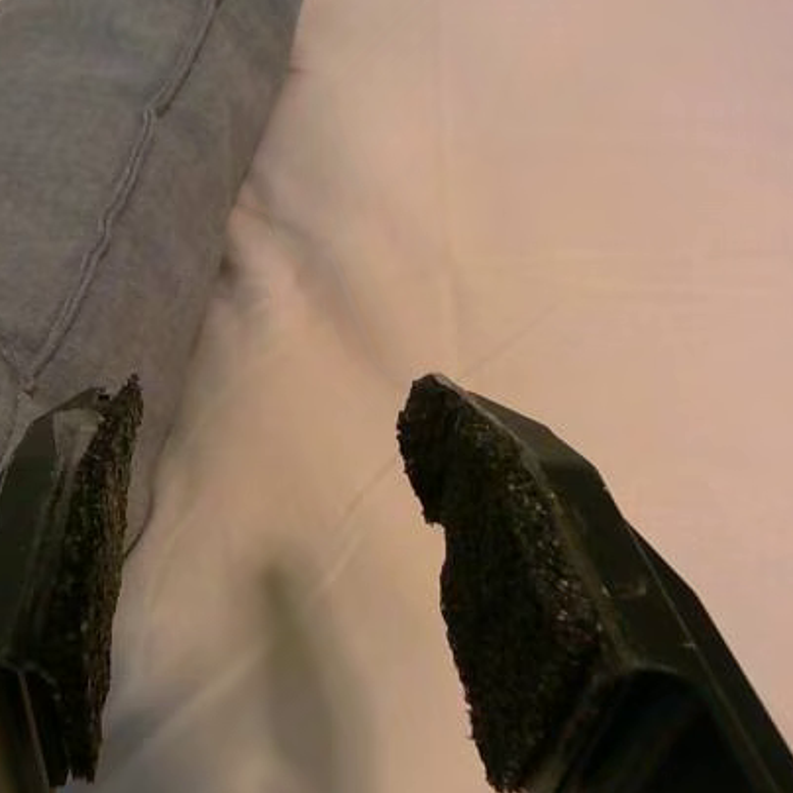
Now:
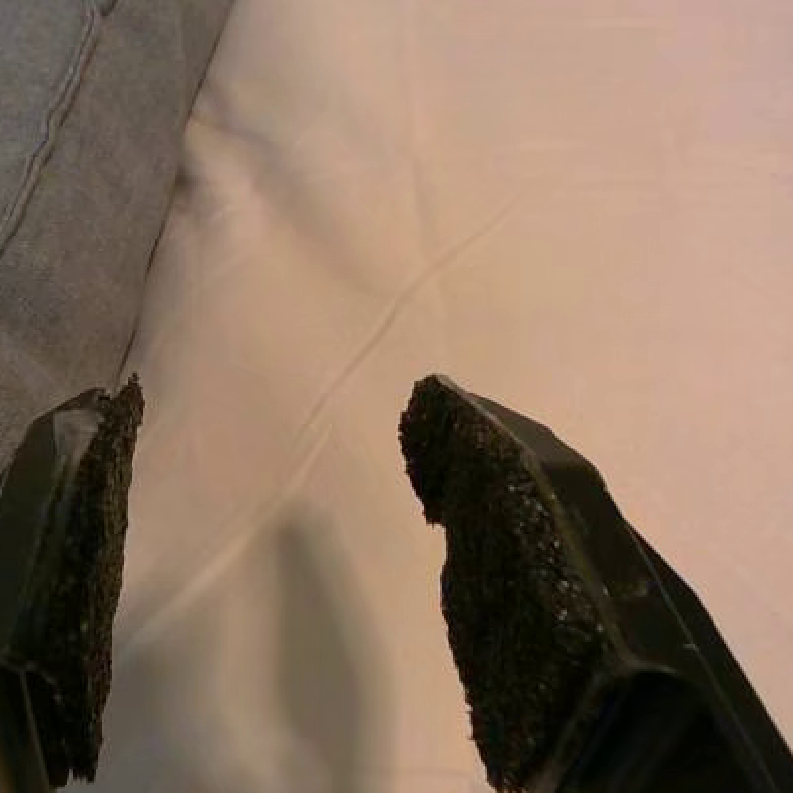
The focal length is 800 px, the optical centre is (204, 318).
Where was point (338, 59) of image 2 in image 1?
[378, 158]
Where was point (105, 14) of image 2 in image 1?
[160, 116]
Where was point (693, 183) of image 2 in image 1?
[724, 295]
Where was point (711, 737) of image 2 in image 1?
on the gripper
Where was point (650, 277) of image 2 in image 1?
[681, 388]
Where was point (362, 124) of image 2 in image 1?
[400, 223]
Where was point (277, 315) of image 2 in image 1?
[315, 409]
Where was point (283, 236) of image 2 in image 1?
[322, 331]
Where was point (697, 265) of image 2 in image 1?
[728, 378]
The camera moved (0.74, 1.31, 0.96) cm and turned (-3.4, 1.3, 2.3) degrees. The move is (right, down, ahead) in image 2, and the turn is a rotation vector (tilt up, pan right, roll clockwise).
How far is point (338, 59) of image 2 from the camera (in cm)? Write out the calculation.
Match in image 1: (378, 158)
Lens distortion: small
With the camera's turn undone = (378, 158) rotated by (3.4, -1.3, -2.3) degrees = (354, 102)
Disparity in y = 102 - 59 = 43 px
Pixels from centre = 102 - 318 = -216 px
Depth = (focal length * move down - pixels from centre * move ahead) / disparity = (800 * 1.31 - (-216) * 0.96) / 43 = (1048 - (-207.36)) / 43 = 1255.36 / 43 = 29.2 cm
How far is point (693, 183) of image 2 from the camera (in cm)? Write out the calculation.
Match in image 1: (724, 295)
Lens distortion: small
With the camera's turn undone = (724, 295) rotated by (3.4, -1.3, -2.3) degrees = (698, 228)
Disparity in y = 228 - 183 = 45 px
Pixels from centre = 228 - 318 = -90 px
Depth = (focal length * move down - pixels from centre * move ahead) / disparity = (800 * 1.31 - (-90) * 0.96) / 45 = (1048 - (-86.4)) / 45 = 1134.4 / 45 = 25.2 cm
